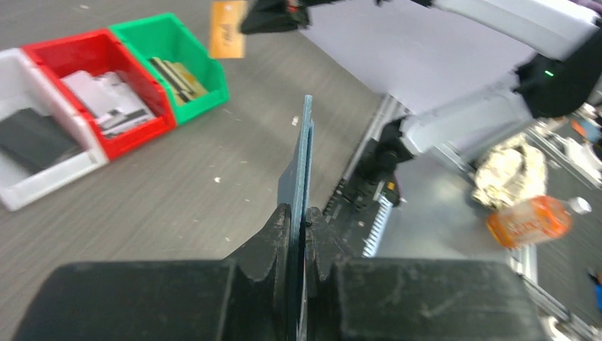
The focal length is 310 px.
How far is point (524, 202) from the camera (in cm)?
74.9
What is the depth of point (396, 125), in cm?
59.5
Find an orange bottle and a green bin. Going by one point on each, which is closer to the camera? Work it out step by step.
Orange bottle: pixel (536, 222), depth ≈ 70.9 cm
Green bin: pixel (155, 35), depth ≈ 55.2 cm
Depths: 55.2 < 70.9
Closer: green bin
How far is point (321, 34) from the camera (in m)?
0.839
